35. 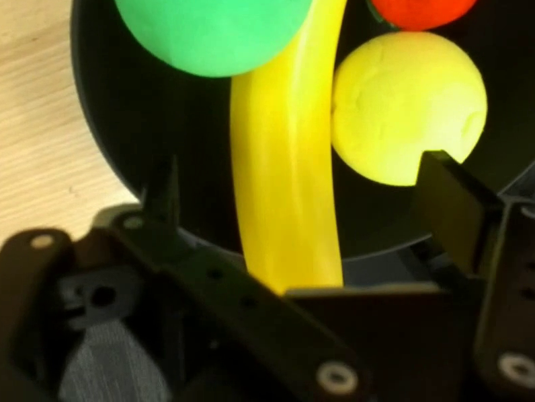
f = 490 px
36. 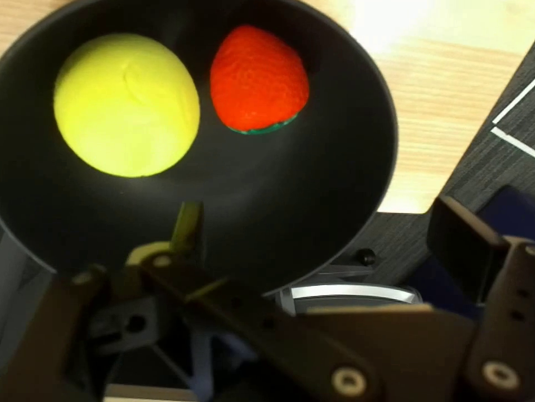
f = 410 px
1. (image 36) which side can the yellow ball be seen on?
left
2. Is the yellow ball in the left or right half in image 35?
right
